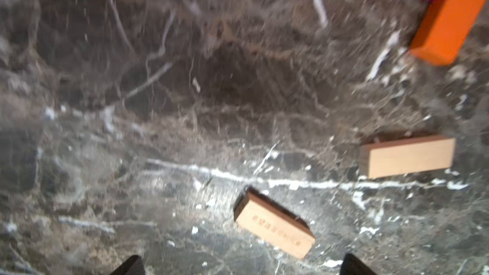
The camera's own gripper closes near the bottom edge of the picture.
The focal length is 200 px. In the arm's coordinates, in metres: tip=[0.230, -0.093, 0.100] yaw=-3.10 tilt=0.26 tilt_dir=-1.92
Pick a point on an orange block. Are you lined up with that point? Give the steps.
Orange block: at (454, 10)
Where the gripper would land: (229, 186)
Offset right in the image ≈ 0.164 m
Offset up in the image ≈ 0.129 m
Image right, in the arm's axes = (cos(yaw), sin(yaw)) = (cos(-3.10), sin(-3.10)) = (-0.999, -0.042)
Image up, in the arm's axes = (-sin(yaw), cos(yaw)) = (0.042, -0.999)
Move = offset right × image right + offset up × image up = 0.164 × (-0.999, -0.042) + 0.129 × (0.042, -0.999) = (-0.158, -0.136) m
New position = tip + move = (0.230, -0.093) + (-0.158, -0.136) = (0.072, -0.229) m
Length of the move = √((-0.158)² + (-0.136)²) = 0.208 m
Lined up (within 0.02 m)? 0.208 ≥ 0.02, so no
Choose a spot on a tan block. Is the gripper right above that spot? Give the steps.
Tan block: at (422, 153)
Where the gripper would land: (229, 186)
Offset right in the image ≈ 0.164 m
Offset up in the image ≈ 0.028 m
Image right, in the arm's axes = (cos(yaw), sin(yaw)) = (cos(-3.10), sin(-3.10)) = (-0.999, -0.042)
Image up, in the arm's axes = (-sin(yaw), cos(yaw)) = (0.042, -0.999)
Move = offset right × image right + offset up × image up = 0.164 × (-0.999, -0.042) + 0.028 × (0.042, -0.999) = (-0.163, -0.035) m
New position = tip + move = (0.230, -0.093) + (-0.163, -0.035) = (0.067, -0.128) m
Length of the move = √((-0.163)² + (-0.035)²) = 0.167 m
Lined up (within 0.02 m)? 0.167 ≥ 0.02, so no
